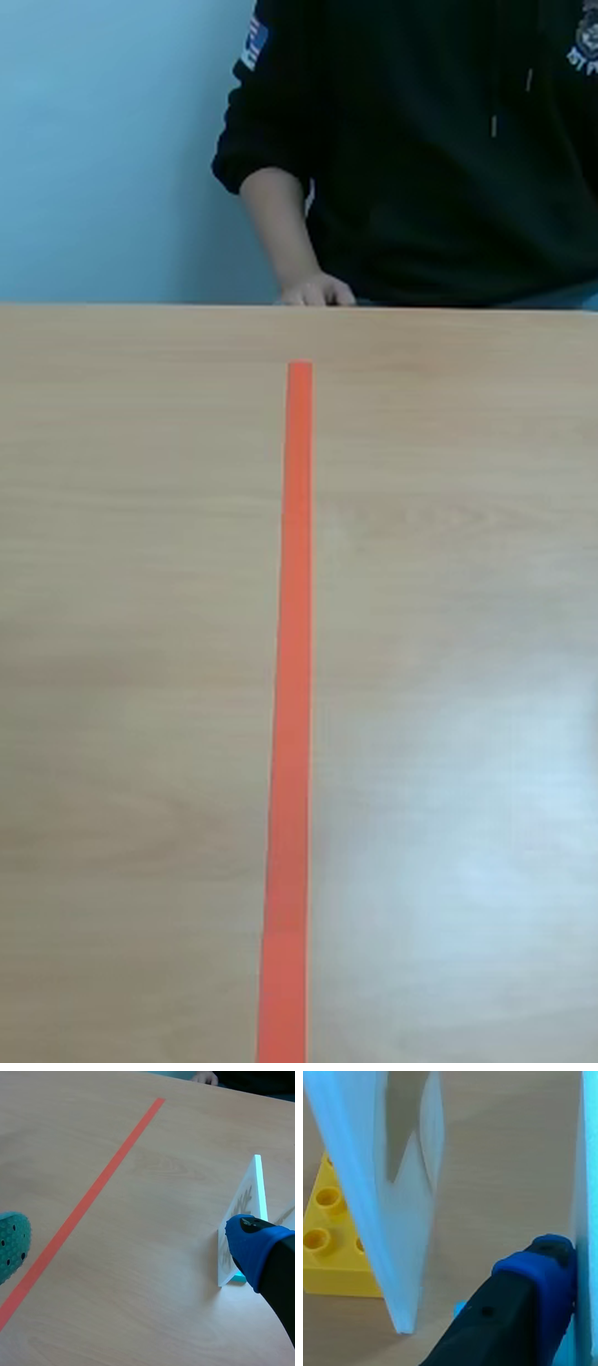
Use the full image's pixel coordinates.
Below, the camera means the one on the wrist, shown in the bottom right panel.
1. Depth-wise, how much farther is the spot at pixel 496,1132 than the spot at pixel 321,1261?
54 mm.
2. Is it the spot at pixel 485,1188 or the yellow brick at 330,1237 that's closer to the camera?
The yellow brick at 330,1237.
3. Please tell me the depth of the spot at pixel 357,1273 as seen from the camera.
163 mm.
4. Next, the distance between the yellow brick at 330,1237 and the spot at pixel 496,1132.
87 mm.
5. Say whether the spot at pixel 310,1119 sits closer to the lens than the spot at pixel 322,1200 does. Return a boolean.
False
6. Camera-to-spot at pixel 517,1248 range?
187 mm.
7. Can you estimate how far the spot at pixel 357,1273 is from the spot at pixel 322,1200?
29 mm.
